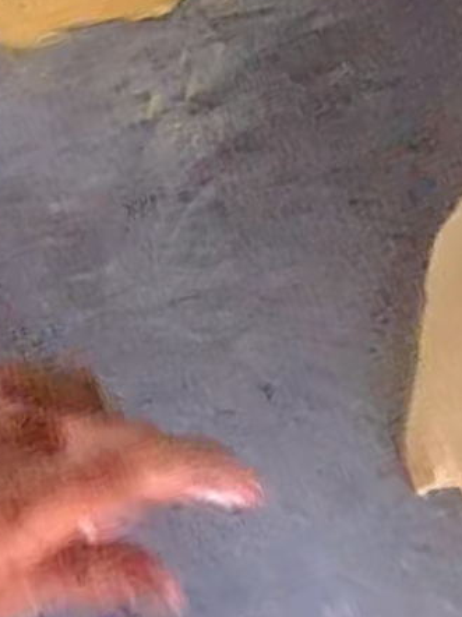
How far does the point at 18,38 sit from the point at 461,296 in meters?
0.214

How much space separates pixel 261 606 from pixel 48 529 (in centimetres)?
9.9

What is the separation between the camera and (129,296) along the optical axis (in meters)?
0.365

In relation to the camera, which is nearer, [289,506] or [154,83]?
[289,506]

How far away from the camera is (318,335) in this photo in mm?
362

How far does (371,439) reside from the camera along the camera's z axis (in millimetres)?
353

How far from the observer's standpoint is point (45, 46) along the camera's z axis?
389 millimetres

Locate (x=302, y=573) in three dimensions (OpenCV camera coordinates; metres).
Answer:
(0.025, 0.093, 0.341)

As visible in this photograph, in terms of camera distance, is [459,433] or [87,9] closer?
[459,433]

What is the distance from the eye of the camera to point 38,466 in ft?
0.905

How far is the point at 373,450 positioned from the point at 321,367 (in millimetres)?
35

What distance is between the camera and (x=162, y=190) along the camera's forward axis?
37.6cm

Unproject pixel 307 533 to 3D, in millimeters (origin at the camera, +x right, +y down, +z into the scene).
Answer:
(27, 80, 344)

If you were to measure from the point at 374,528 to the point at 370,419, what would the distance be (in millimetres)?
39

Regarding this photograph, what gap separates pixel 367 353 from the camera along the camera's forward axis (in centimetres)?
35.9

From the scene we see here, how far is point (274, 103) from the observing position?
38.6cm

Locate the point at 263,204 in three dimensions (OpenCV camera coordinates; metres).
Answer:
(0.013, -0.042, 0.374)

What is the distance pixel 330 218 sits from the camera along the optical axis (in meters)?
0.374

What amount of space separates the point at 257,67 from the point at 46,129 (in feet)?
0.308

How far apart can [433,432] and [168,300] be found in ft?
0.364
